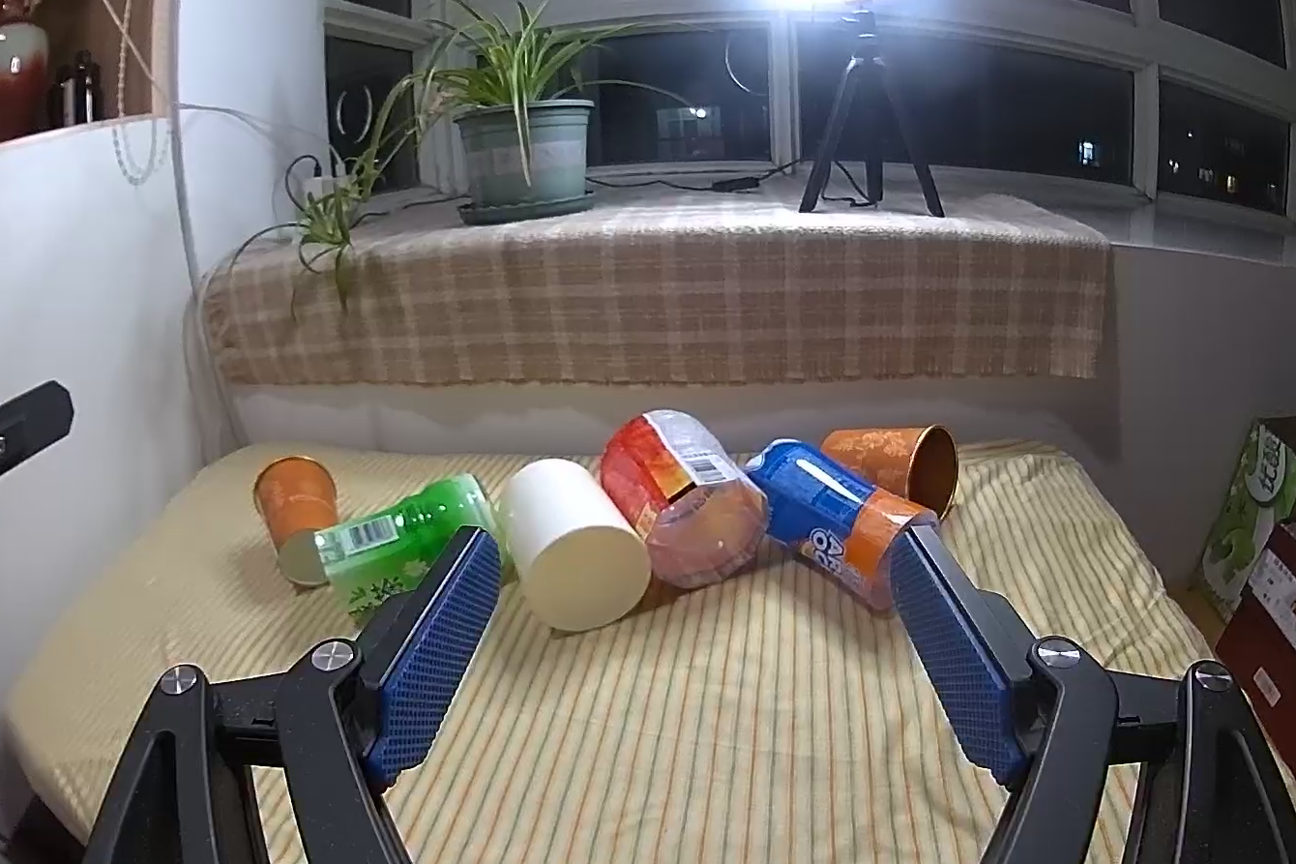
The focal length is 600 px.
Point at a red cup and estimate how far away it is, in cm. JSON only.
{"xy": [688, 504], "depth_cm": 32.7}
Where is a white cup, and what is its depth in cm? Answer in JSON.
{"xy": [576, 552], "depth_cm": 30.1}
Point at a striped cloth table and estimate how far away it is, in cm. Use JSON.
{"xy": [688, 746], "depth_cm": 24.6}
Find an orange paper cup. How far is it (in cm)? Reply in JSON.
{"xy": [296, 509], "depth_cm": 33.4}
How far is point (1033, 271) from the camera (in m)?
0.443
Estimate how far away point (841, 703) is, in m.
0.263
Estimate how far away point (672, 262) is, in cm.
46.6
